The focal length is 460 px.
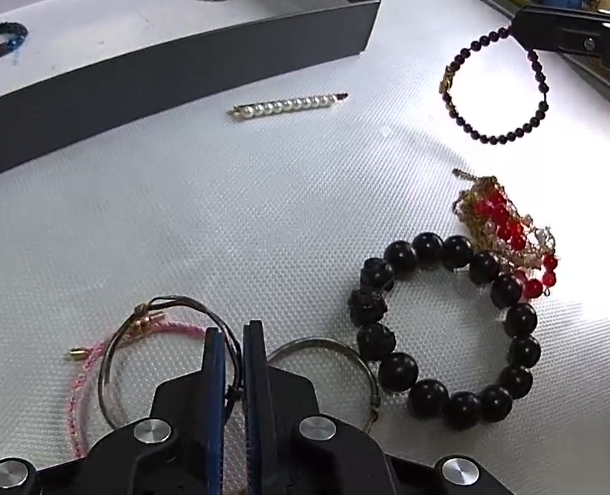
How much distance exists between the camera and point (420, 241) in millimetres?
188

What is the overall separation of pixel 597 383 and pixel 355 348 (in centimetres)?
12.7

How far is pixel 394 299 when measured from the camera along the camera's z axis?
0.182 meters

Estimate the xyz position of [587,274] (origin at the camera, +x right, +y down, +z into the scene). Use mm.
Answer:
(157, 16, 219)

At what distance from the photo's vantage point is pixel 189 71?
20.4 centimetres

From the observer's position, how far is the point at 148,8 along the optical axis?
267 millimetres

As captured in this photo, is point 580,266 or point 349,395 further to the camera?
point 580,266

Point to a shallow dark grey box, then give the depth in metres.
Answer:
(116, 107), 0.191 metres

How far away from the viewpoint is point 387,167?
8.92 inches

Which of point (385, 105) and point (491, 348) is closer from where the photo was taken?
point (491, 348)

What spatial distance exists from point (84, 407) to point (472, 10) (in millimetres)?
462

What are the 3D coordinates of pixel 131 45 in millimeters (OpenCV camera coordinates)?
(-99, -120, 239)

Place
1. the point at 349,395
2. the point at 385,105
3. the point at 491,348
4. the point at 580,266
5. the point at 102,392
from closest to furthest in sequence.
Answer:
1. the point at 102,392
2. the point at 349,395
3. the point at 491,348
4. the point at 580,266
5. the point at 385,105

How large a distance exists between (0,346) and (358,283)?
13.7 cm

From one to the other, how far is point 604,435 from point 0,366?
0.818 feet

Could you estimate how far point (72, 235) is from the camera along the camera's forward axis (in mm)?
165

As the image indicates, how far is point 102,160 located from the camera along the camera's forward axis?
0.620 ft

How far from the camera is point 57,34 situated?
234 mm
